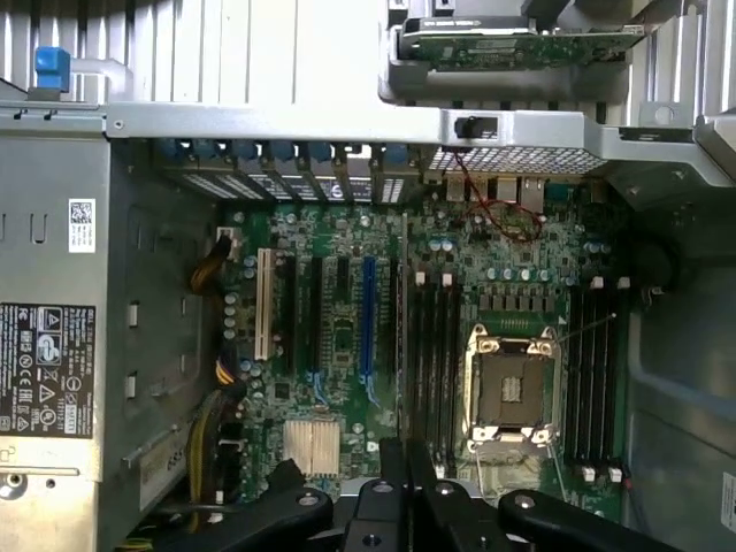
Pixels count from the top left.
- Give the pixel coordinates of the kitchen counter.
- I don't see any kitchen counter in this image.
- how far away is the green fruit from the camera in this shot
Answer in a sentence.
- The camera can't see the green fruit from here.
- Work out how far pixel (x=224, y=54) is from the camera's viewpoint. Tell me briefly.
- Estimated at 38.0 centimetres.
- Find the depth of the little finned heatsink. Answer in a sentence.
- The depth is 35.6 centimetres.
- Point to the processor socket.
- (x=508, y=385)
